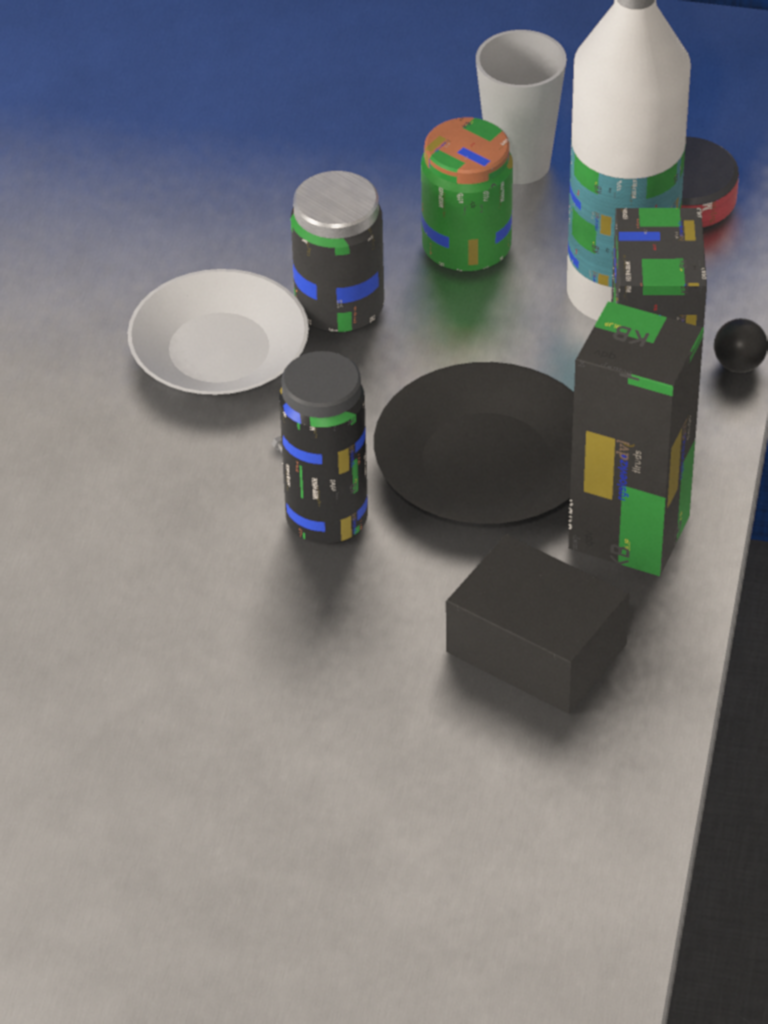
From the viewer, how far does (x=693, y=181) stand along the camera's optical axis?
2693mm

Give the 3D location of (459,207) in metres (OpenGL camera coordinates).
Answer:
(0.060, 0.243, -2.617)

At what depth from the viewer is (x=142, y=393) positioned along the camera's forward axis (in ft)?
8.48

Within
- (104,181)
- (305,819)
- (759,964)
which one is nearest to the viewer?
(305,819)

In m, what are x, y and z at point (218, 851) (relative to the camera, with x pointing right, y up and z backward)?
(-0.115, -0.236, -2.276)

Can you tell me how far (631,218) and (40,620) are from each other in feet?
1.76

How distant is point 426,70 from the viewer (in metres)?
2.85

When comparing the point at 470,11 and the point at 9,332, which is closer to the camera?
the point at 9,332

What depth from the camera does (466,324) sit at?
263.2 cm

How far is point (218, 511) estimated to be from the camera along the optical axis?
2.50m

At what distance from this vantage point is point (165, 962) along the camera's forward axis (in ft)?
7.26

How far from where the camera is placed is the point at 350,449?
2401mm

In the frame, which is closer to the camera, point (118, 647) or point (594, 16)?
point (118, 647)

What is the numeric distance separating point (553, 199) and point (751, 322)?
0.808 feet

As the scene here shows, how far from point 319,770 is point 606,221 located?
0.52m

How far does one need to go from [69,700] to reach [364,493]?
10.75 inches

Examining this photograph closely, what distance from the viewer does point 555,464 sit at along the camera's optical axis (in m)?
2.52
